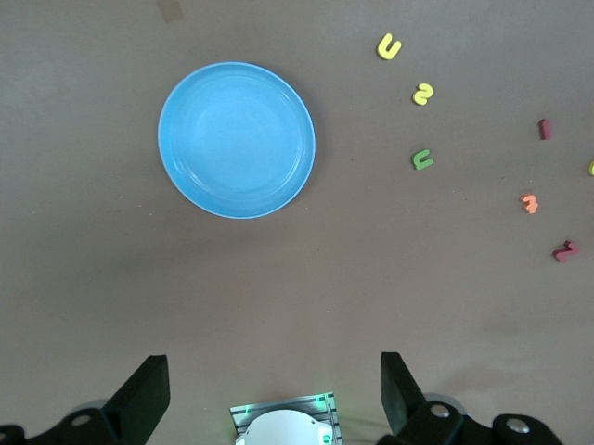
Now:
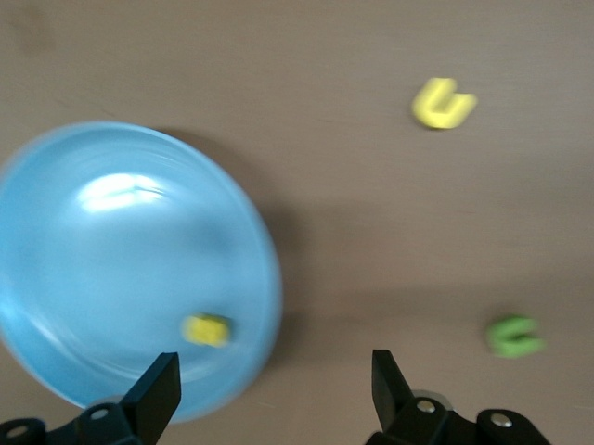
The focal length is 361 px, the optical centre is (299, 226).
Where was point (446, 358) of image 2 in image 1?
[392, 173]
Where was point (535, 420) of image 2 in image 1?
[432, 200]
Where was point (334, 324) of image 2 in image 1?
[339, 161]
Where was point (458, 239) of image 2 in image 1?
[397, 113]
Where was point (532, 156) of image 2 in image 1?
[429, 70]
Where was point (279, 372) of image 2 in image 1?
[313, 189]
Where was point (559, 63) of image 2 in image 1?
[440, 25]
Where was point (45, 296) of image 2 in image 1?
[189, 158]
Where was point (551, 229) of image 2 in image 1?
[438, 106]
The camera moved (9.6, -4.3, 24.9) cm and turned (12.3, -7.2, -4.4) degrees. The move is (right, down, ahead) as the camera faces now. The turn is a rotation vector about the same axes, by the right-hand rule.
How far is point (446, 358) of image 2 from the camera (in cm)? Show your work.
In image 1: (392, 173)
Lens distortion: small
Corrected for the turn = (392, 173) rotated by (-12.3, 7.2, 4.4) degrees = (443, 260)
Parallax in y = 260 - 358 = -98 px
Pixels from centre = 260 - 226 = 34 px
Depth = (focal length * move down - pixels from centre * move ahead) / parallax = (361 * (-4.3) - 34 * 24.9) / (-98) = (-1552.3 - 846.6) / (-98) = -2398.9 / (-98) = 24.5 cm
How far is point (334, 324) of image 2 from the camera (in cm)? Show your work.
In image 1: (339, 161)
Lens distortion: small
Corrected for the turn = (339, 161) rotated by (-12.3, 7.2, 4.4) degrees = (387, 244)
Parallax in y = 244 - 324 = -80 px
Pixels from centre = 244 - 226 = 18 px
Depth = (focal length * move down - pixels from centre * move ahead) / parallax = (361 * (-4.3) - 18 * 24.9) / (-80) = (-1552.3 - 448.2) / (-80) = -2000.5 / (-80) = 25.0 cm
